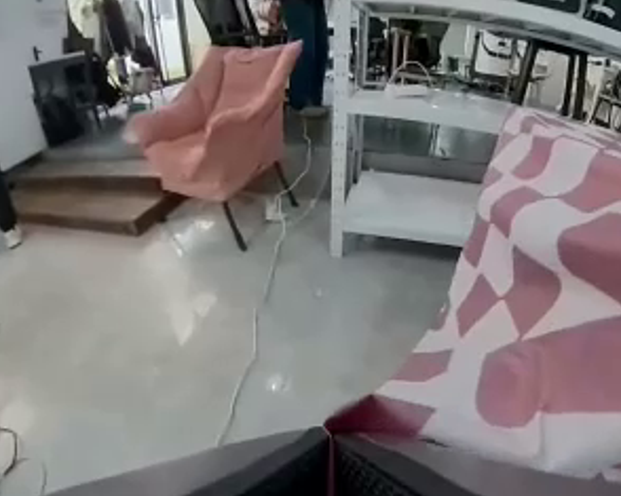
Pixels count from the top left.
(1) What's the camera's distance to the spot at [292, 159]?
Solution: 6.4 feet
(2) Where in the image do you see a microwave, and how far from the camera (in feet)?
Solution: This image doesn't seem to have a microwave in it.
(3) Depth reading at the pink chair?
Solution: 3.8 feet
